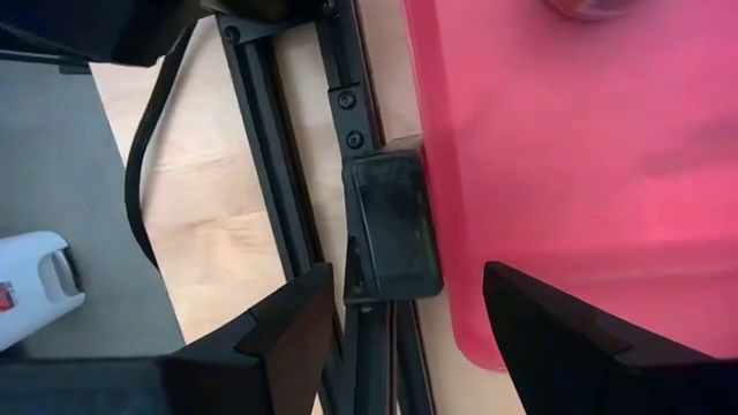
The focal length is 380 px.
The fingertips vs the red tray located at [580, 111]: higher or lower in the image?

Lower

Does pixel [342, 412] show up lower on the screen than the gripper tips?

Yep

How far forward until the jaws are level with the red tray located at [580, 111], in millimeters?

97 millimeters

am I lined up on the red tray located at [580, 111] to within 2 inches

Nope

